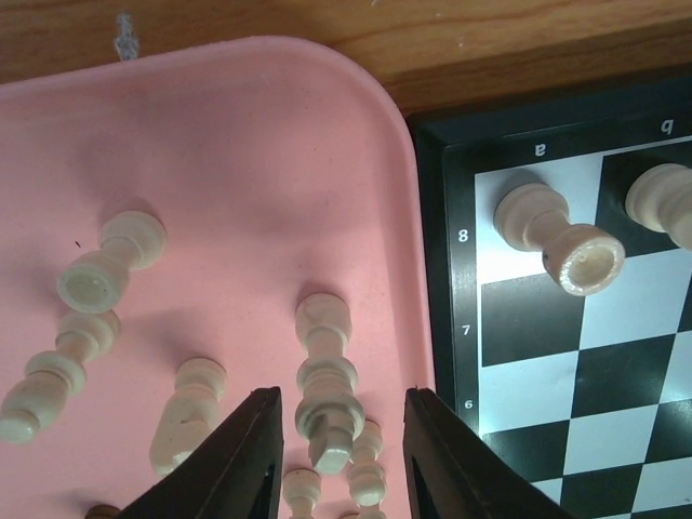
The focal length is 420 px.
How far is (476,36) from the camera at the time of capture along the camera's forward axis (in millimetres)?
105

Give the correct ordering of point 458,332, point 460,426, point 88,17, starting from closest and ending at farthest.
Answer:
point 460,426 < point 88,17 < point 458,332

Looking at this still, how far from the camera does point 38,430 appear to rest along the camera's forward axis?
0.324ft

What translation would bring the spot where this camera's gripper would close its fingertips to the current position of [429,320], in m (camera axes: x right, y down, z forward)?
(0.026, -0.017, 0.032)

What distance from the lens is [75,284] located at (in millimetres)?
93

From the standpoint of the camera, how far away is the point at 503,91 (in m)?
0.112

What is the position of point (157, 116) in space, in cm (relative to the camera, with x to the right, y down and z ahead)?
(-4.7, -3.7, 10.6)

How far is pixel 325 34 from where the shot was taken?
0.103 metres

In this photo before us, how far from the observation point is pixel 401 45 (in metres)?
0.105

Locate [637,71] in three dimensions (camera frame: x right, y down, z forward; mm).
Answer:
(79, -51, 112)

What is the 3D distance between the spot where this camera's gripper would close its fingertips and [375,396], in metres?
0.062

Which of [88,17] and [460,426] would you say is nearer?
[460,426]

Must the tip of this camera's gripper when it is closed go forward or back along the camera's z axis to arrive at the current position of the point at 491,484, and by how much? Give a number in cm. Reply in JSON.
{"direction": "back", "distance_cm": 4.1}

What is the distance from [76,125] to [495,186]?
107mm

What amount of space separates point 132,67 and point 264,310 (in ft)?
0.248

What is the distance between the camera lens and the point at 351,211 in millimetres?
122

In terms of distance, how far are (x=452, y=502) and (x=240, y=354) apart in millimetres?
97

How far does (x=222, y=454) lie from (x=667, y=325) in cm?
14.0

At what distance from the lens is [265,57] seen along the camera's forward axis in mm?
96

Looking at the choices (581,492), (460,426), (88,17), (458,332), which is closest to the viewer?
(460,426)

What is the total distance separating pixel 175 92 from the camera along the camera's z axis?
103mm

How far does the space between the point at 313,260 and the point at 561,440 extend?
11.4 centimetres

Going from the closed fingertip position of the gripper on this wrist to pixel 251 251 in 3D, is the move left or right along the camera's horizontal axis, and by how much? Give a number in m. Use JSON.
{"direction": "left", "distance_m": 0.028}

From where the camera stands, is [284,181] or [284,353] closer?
[284,181]

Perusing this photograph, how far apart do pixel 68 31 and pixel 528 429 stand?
0.595 feet

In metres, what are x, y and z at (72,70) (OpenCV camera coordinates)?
(-0.066, -0.047, 0.103)

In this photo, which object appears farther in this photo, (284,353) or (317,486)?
(317,486)
